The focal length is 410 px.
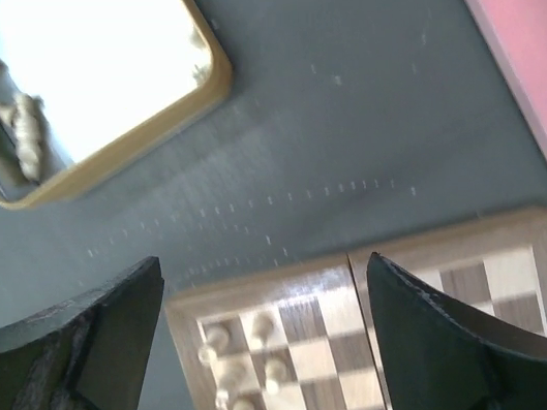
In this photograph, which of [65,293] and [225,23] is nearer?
[225,23]

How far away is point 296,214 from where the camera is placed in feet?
1.017

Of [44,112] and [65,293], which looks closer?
[44,112]

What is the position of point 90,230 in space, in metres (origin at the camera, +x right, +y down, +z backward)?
(-0.150, 0.021, -0.331)

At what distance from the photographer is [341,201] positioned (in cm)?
30.5

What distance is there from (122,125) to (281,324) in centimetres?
19.4

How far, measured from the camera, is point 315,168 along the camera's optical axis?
30.4 centimetres

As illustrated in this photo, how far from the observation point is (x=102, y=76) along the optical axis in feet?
1.020

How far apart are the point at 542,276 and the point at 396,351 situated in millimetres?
214

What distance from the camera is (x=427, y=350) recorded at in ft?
0.308

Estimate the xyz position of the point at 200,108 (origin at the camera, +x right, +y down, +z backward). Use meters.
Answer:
(-0.052, -0.068, -0.290)

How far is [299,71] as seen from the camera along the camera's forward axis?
0.297 meters

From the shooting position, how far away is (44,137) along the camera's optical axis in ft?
1.055

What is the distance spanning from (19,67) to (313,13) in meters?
0.232

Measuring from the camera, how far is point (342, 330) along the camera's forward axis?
11.42 inches

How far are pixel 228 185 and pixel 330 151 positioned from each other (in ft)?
0.269

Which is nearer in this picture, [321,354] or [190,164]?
[321,354]

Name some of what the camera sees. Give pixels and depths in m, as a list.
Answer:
- board (465, 282): 0.277 m
